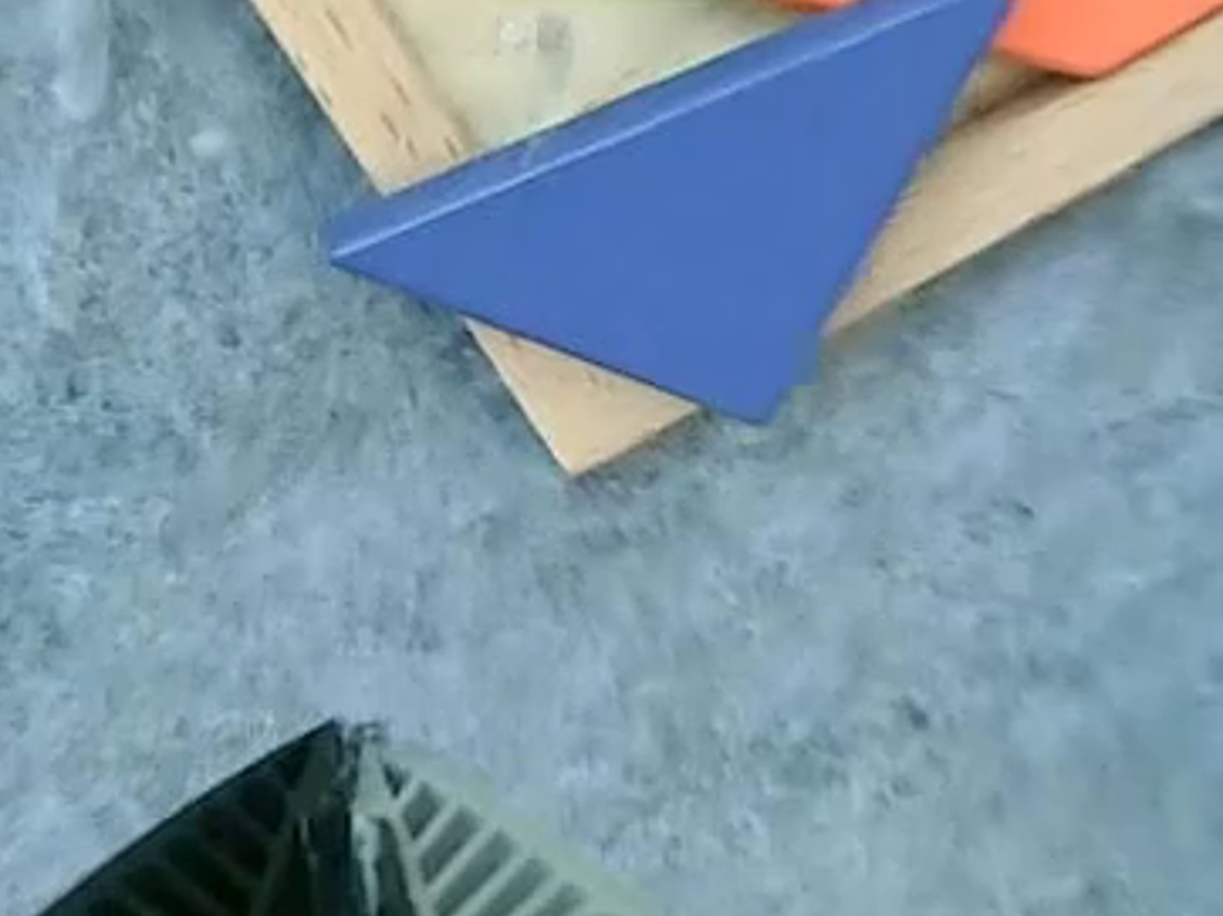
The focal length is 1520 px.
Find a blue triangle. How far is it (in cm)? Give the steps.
Location: (684, 234)
Opposite edges: (668, 83), (791, 383)
Apparent size = √((791 - 668)² + (383 - 83)²) = 324 px
True size ≈ 3.2 cm
Depth = focal length × true size / apparent size = 1520 × 3.2 / 324 = 15.0 cm
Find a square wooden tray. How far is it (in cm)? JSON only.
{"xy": [444, 42], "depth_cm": 14.3}
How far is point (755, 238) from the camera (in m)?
0.14
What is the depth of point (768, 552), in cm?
17.6
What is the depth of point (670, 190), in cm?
13.7
